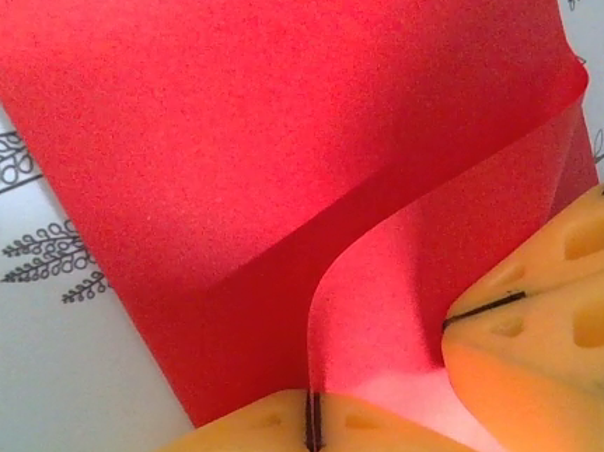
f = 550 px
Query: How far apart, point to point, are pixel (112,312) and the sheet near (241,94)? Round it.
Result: roughly 4 cm
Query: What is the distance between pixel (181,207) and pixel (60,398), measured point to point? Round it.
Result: My estimate is 3 cm.
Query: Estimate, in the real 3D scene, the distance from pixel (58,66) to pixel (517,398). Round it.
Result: Approximately 8 cm.
